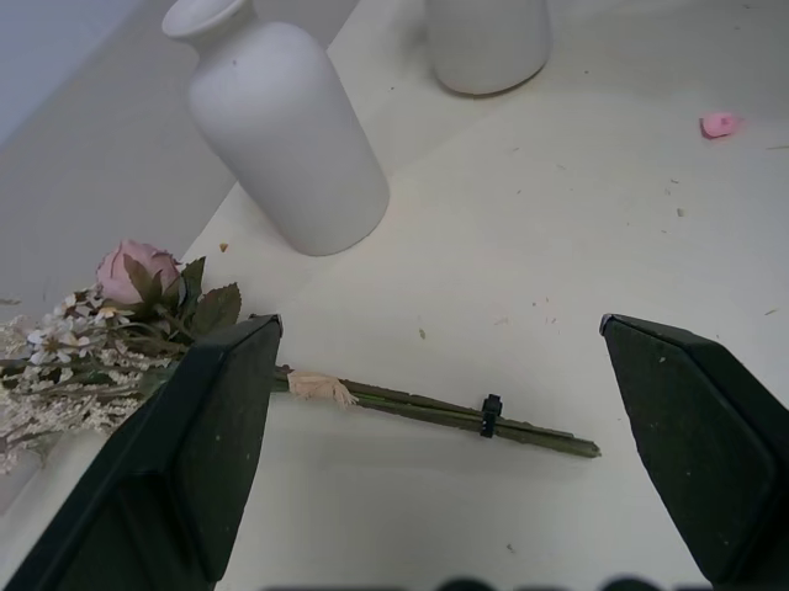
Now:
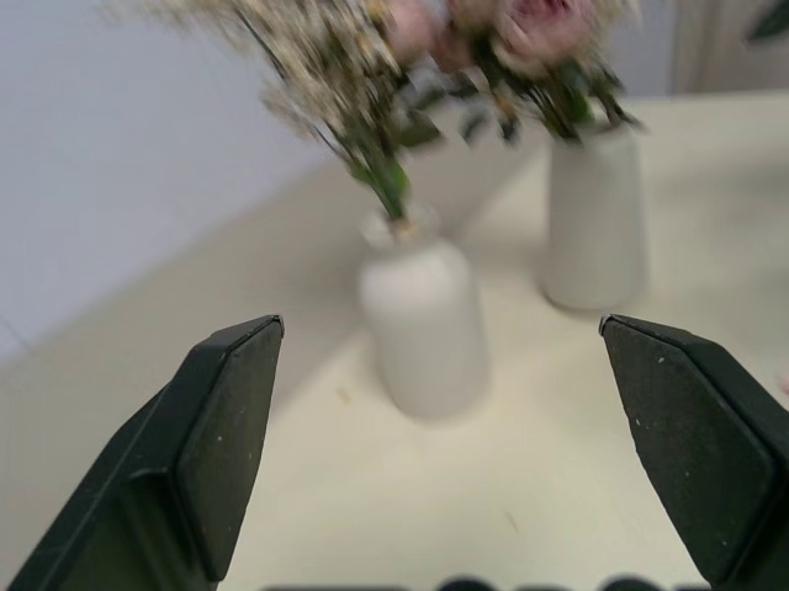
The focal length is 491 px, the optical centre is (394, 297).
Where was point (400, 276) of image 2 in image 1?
[233, 78]
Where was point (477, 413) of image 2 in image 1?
[380, 230]
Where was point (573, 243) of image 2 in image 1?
out of view
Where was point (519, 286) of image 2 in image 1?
[411, 77]
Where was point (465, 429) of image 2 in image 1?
[369, 251]
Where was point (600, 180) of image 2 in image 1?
out of view
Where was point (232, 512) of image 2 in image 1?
on the gripper
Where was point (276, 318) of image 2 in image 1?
on the gripper
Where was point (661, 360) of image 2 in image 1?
on the gripper
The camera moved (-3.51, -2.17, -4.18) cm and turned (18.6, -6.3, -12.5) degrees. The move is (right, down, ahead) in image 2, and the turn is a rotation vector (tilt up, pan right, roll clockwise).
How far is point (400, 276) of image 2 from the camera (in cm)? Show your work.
In image 1: (233, 78)
Lens distortion: small
Without the rotation = (233, 78) rotated by (-18.6, 6.3, 12.5) degrees = (331, 232)
Disparity in x = 331 - 400 = -69 px
Pixels from centre = 331 - 394 = -63 px
Depth = (focal length * move right - pixels from centre * move ahead) / disparity = (491 * (-3.51) - (-63) * (-4.18)) / (-69) = (-1723.41 - 263.34) / (-69) = -1986.75 / (-69) = 28.8 cm
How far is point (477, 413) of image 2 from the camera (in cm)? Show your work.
In image 1: (380, 230)
Lens distortion: small
Without the rotation = (380, 230) rotated by (-18.6, 6.3, 12.5) degrees = (432, 394)
Disparity in x = 432 - 477 = -45 px
Pixels from centre = 432 - 394 = 38 px
Depth = (focal length * move right - pixels from centre * move ahead) / disparity = (491 * (-3.51) - 38 * (-4.18)) / (-45) = (-1723.41 - (-158.84)) / (-45) = -1564.57 / (-45) = 34.8 cm
